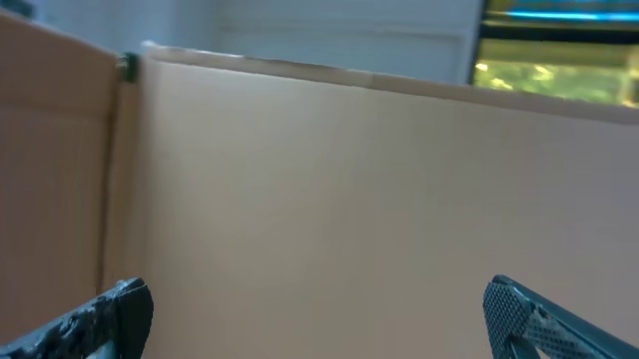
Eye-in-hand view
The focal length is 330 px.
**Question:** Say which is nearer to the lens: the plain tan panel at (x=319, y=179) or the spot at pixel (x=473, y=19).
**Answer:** the plain tan panel at (x=319, y=179)

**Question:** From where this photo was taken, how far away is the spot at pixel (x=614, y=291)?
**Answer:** 24 inches

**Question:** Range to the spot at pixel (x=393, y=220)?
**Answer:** 26 inches

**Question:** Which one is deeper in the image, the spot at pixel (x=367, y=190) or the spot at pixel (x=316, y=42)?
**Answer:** the spot at pixel (x=316, y=42)

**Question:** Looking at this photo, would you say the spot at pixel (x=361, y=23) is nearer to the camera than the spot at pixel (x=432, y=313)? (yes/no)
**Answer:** no

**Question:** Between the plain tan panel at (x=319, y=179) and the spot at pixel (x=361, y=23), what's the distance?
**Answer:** 66 inches

